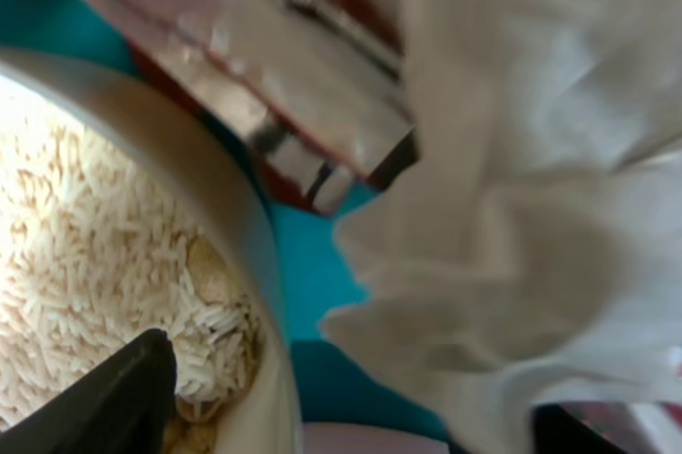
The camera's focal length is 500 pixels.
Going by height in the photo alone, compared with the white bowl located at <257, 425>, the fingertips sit higher.
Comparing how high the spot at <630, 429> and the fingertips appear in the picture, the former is lower.
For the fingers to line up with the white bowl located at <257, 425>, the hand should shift 0.4in left.
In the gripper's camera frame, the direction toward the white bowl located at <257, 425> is down.
